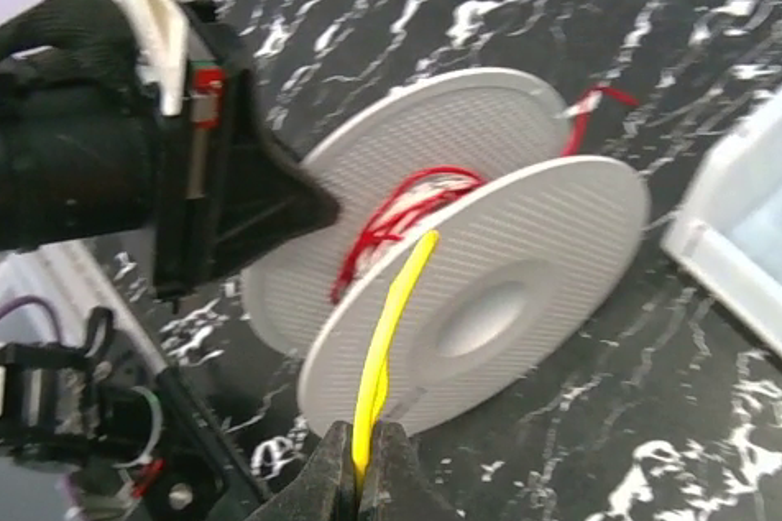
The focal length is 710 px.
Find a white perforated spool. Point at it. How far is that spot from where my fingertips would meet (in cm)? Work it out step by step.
Where the fingertips would meet: pixel (366, 437), depth ≈ 14.9 cm
White perforated spool: pixel (477, 119), depth ≈ 33.0 cm
Forward = object depth - fingertip depth = 33.0 - 14.9 = 18.1 cm
Right of the fingertips ≈ 4.2 cm
Down from the fingertips ≈ -12.6 cm
Distance = √(forward² + right² + down²) = √(18.1² + 4.2² + (-12.6)²) = 22.5 cm
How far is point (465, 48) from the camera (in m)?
0.524
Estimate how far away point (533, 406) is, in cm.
43.9
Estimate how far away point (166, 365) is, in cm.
59.3
